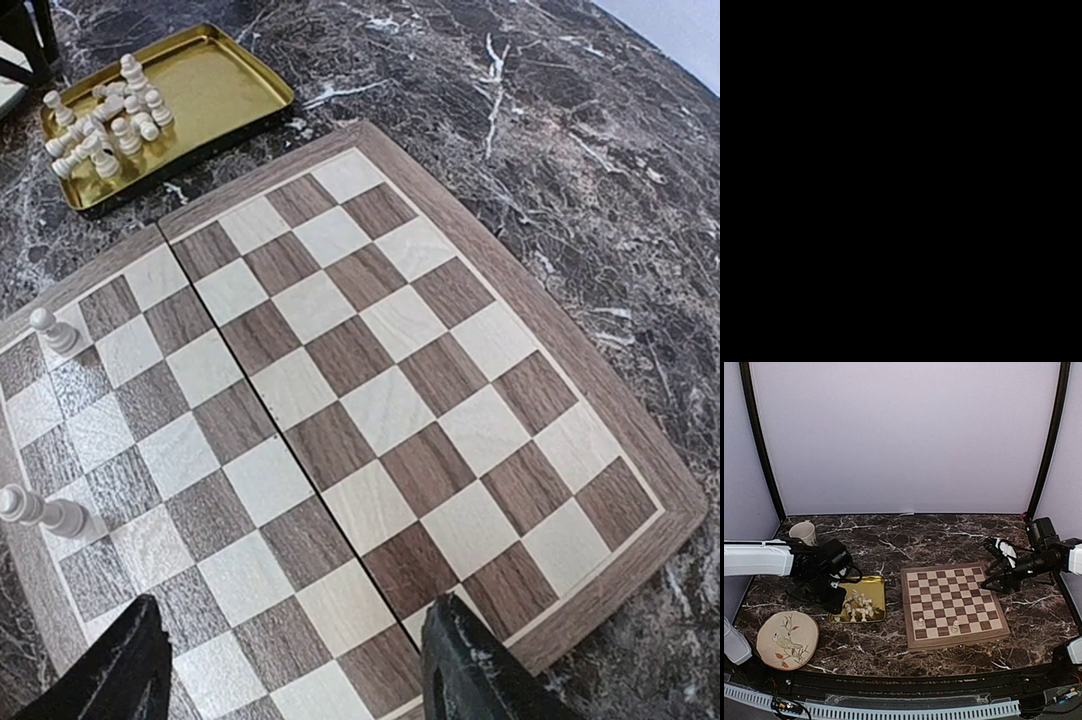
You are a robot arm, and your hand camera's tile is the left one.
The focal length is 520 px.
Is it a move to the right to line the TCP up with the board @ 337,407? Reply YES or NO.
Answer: YES.
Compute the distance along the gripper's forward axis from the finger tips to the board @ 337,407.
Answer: Around 126 millimeters.
